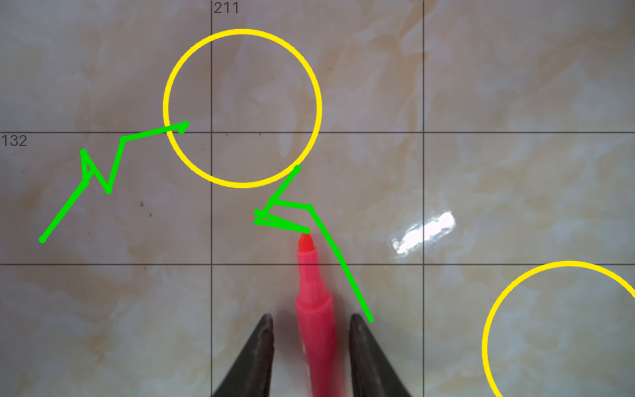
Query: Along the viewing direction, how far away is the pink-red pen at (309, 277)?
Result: 88 mm.
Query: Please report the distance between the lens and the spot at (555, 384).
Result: 93 mm.
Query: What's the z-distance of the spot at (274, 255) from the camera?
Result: 94 mm.
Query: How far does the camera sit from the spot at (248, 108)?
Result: 87 mm.
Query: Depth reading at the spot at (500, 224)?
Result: 86 mm.
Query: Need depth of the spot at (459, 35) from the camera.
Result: 79 mm.
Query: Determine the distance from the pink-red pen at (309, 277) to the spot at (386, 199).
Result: 41 mm.
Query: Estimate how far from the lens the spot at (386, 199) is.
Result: 88 mm.
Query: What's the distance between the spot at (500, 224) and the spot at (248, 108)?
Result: 104 mm.
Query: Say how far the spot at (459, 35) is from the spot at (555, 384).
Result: 130 mm.
